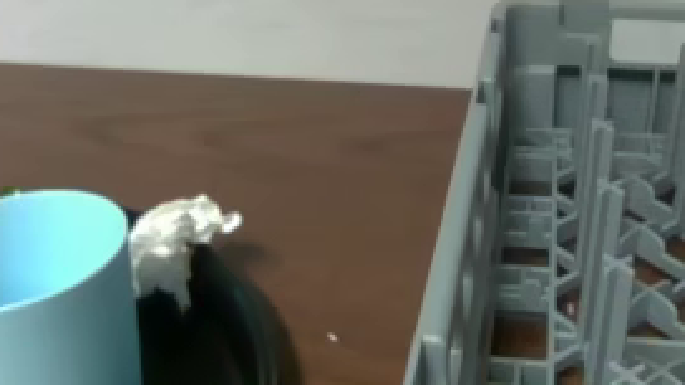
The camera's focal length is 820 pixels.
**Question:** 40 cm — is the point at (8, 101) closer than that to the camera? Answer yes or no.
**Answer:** no

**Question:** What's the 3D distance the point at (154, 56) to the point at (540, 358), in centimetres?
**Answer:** 44.6 cm

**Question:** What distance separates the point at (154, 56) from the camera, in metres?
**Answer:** 0.679 m or so.

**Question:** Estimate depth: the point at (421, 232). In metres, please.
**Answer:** I'd estimate 0.455 m.

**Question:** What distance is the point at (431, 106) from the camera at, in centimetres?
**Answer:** Roughly 59.7 cm.

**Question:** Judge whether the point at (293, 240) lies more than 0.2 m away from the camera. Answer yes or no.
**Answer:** yes

